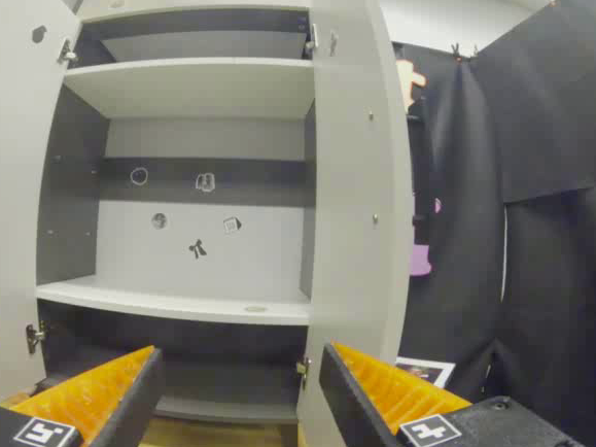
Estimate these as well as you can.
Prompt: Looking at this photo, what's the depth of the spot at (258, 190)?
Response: 0.690 m

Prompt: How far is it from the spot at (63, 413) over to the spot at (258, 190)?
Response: 0.639 m

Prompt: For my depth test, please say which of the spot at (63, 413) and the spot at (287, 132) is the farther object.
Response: the spot at (287, 132)

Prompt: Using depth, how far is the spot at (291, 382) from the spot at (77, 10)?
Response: 0.900 m

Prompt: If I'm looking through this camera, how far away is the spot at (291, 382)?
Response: 0.519 m

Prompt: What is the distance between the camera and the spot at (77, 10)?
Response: 0.403 m

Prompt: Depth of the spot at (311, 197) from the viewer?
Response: 0.602 m

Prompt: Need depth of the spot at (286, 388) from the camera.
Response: 0.494 m

